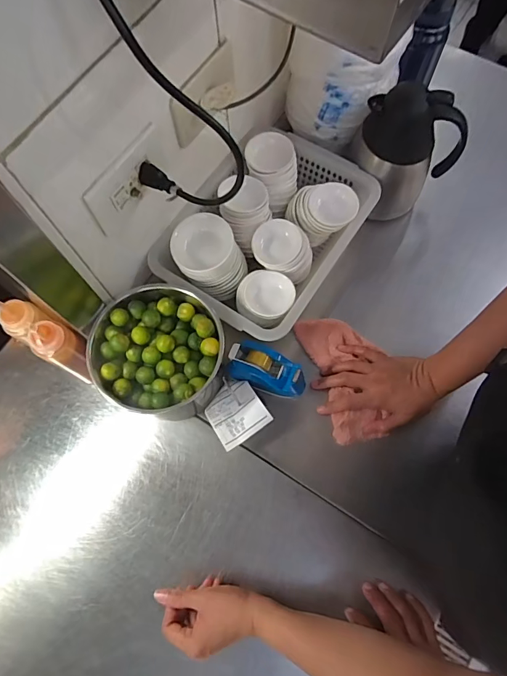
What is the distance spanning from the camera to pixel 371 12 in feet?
0.775

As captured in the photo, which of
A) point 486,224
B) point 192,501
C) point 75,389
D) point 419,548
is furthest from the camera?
point 486,224

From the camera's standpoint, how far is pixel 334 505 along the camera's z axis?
566 mm

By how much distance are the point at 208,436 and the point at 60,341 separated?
0.791 feet

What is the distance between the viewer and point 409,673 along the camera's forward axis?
0.376m

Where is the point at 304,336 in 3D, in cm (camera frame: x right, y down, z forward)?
(8.1, 0.0, 65.6)

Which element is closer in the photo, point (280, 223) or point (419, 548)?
point (419, 548)

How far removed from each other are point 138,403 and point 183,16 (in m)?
0.451

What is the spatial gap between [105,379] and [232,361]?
0.172 m

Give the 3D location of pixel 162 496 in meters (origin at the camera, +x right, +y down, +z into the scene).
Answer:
(-0.130, 0.230, 0.583)

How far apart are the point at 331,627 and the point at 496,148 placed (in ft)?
2.640

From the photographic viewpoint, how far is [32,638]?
0.521 meters

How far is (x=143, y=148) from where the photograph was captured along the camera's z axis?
0.497 metres

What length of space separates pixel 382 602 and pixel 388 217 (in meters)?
0.586

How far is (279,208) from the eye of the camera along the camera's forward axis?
679 millimetres

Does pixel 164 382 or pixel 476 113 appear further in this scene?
pixel 476 113

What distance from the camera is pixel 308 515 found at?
1.851 ft

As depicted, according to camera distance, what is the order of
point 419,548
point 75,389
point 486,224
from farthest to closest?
point 486,224 > point 75,389 > point 419,548

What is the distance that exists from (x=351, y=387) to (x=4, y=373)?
536 millimetres

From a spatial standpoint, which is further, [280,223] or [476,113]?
[476,113]

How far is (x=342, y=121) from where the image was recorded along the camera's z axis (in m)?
0.654

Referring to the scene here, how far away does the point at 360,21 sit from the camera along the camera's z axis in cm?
24.2

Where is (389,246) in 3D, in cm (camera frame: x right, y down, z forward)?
(23.2, -15.3, 71.6)
